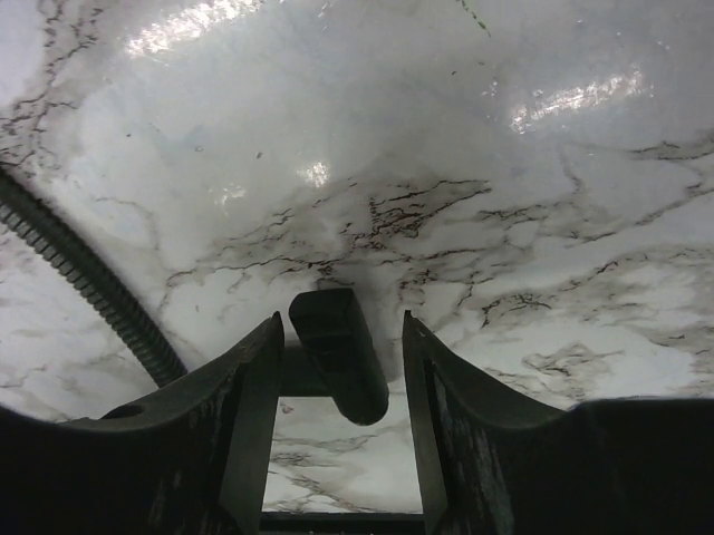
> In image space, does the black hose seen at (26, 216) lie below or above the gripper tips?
Above
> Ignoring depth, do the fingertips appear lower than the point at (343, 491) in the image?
Nope
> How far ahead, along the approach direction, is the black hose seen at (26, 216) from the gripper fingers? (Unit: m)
Approximately 0.043 m
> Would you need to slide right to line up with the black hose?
Nope
